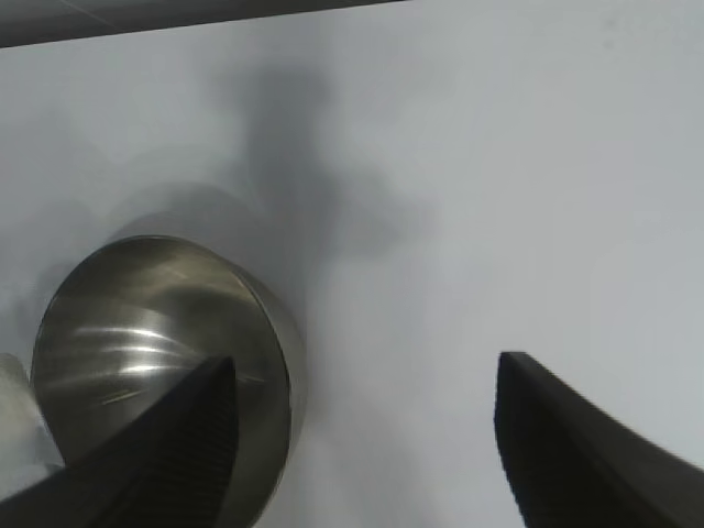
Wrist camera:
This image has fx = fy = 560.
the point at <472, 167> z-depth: 41.7 centimetres.
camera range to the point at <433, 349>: 41.3 centimetres.
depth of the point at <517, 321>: 39.7 centimetres.
